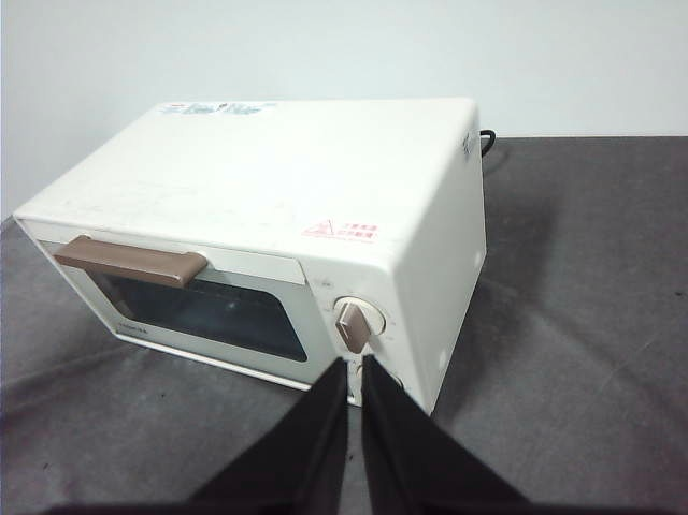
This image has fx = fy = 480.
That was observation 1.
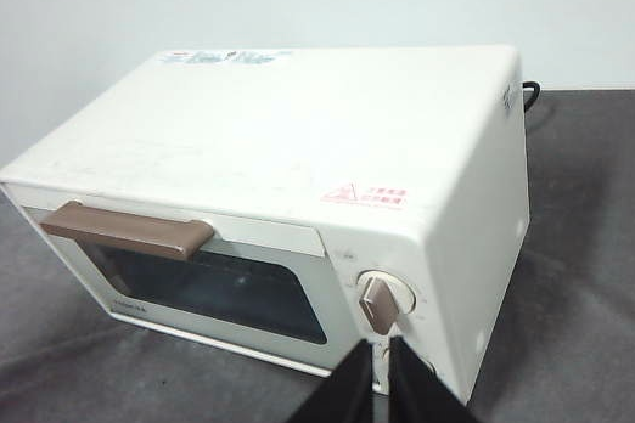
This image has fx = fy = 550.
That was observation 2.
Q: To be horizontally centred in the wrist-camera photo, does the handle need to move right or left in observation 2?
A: Right.
